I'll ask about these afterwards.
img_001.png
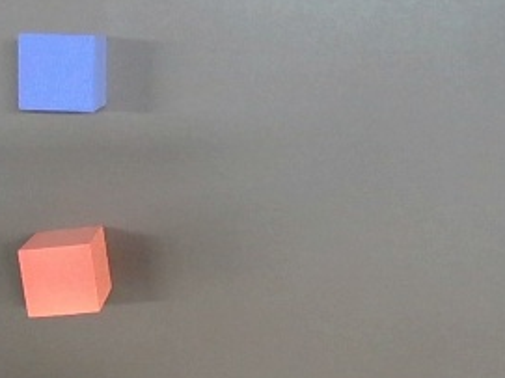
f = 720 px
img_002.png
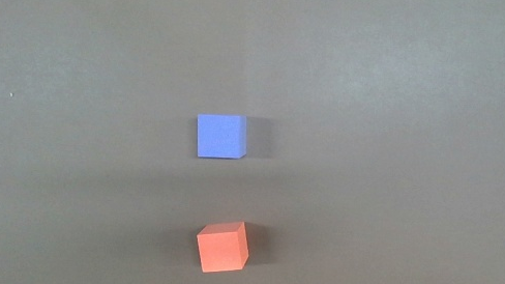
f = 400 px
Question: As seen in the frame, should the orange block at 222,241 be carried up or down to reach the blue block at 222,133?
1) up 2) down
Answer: 1) up

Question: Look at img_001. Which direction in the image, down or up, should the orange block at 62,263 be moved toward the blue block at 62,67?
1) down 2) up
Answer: 2) up

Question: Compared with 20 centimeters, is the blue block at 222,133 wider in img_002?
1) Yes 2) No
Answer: 2) No

